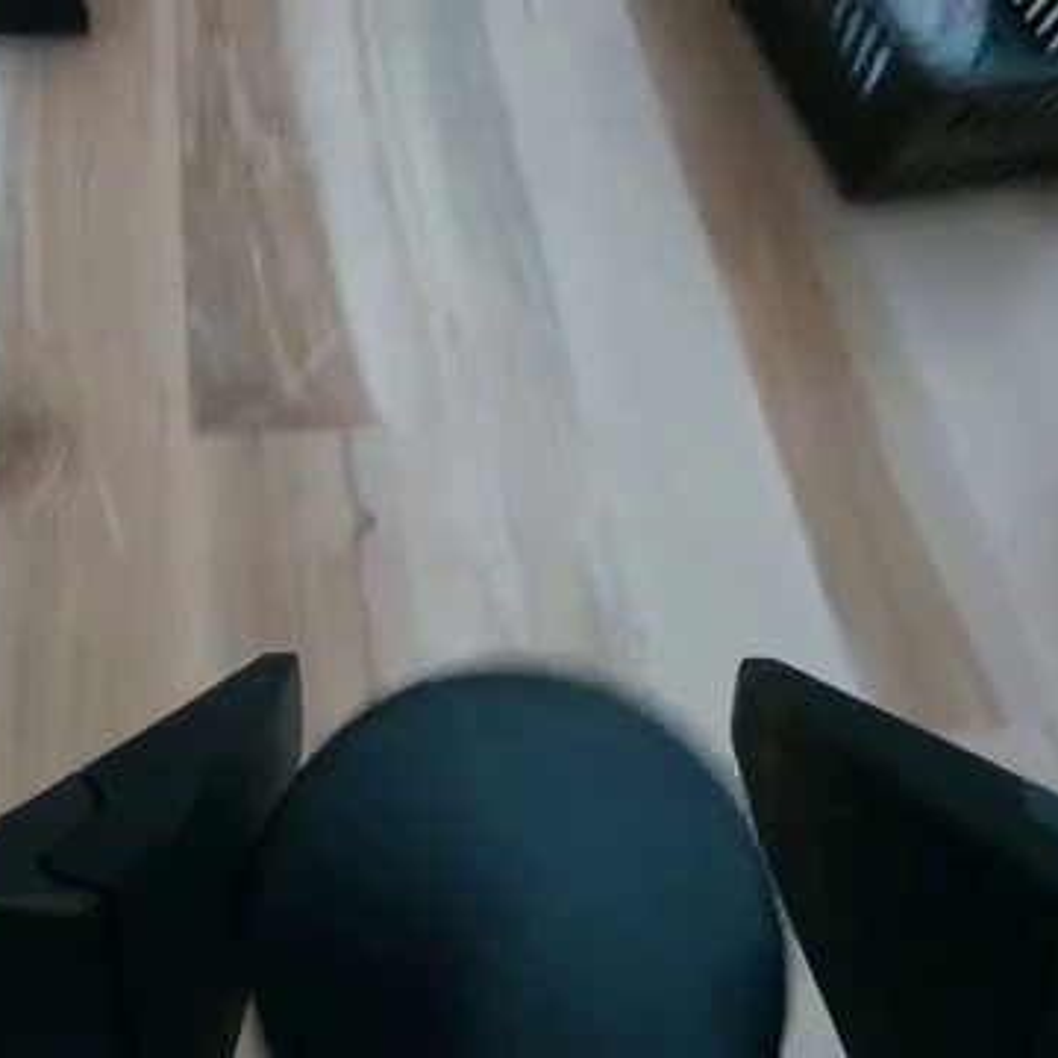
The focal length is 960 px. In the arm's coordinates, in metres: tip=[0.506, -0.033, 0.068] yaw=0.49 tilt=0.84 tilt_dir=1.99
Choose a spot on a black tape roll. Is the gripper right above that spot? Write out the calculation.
Black tape roll: at (515, 862)
Where the gripper would land: (453, 828)
Offset right in the image ~ -0.006 m, ignoring height (the point only appears right of the landing spot because of the viewpoint)
Offset up in the image ~ -0.022 m
Image right, in the arm's axes = (cos(yaw), sin(yaw)) = (cos(0.49), sin(0.49)) = (0.882, 0.471)
Image up, in the arm's axes = (-sin(yaw), cos(yaw)) = (-0.471, 0.882)
Move = offset right * image right + offset up * image up = -0.006 * (0.882, 0.471) + (-0.022) * (-0.471, 0.882) = (0.005, -0.022) m
New position = tip + move = (0.506, -0.033) + (0.005, -0.022) = (0.511, -0.055) m
Distance to move = sqrt(0.005**2 + (-0.022)**2) = 0.023 m
Lined up (within 0.02 m)? 0.023 >= 0.02, so no
